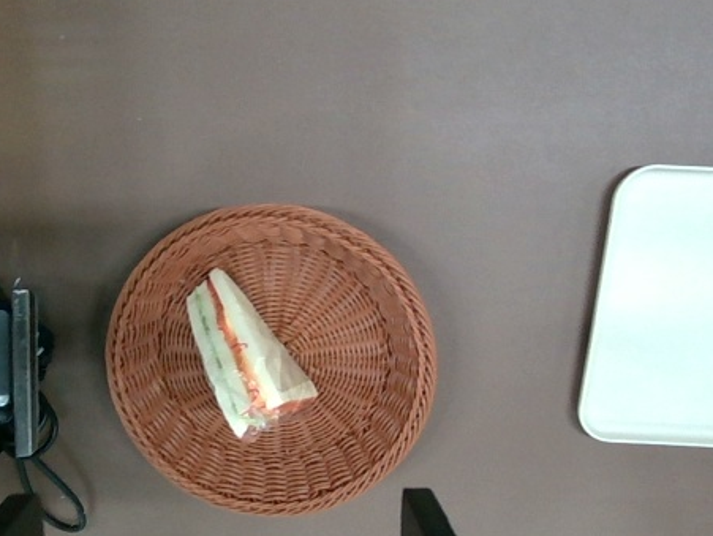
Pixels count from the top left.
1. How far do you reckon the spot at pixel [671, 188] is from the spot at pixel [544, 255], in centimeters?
~12.1 centimeters.
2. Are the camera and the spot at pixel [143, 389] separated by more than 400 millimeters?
Yes.
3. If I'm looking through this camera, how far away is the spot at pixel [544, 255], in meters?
~0.582 meters.
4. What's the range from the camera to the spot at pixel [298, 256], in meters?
~0.555 meters.
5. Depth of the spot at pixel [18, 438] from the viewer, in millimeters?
~505 millimeters.
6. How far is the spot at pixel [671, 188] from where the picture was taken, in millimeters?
~571 millimeters.
